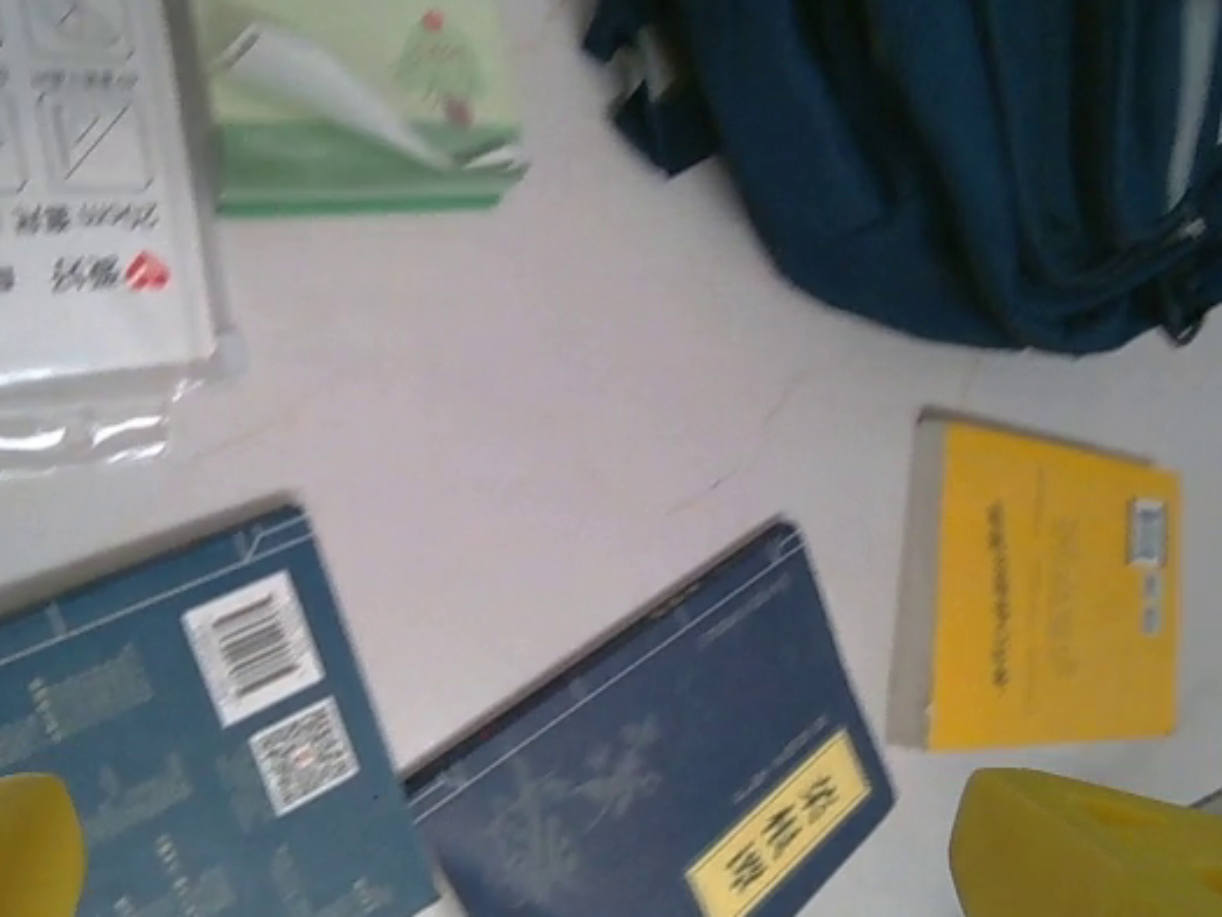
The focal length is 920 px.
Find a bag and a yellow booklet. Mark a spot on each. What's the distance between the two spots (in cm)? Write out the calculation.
Bag: at (973, 122), depth ~ 28.8 cm
Yellow booklet: at (1036, 635), depth ~ 42.3 cm
Difference across the image ~ 21.1 cm
Depth difference = 42.3 - 28.8 = 13.5 cm
Distance = sqrt(difference across the image**2 + depth difference**2) = sqrt(21.1**2 + 13.5**2) = 25.0 cm
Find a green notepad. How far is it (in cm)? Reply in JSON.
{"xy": [350, 40], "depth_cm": 25.5}
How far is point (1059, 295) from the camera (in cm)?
34.5
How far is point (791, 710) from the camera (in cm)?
35.3
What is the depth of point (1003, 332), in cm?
35.7
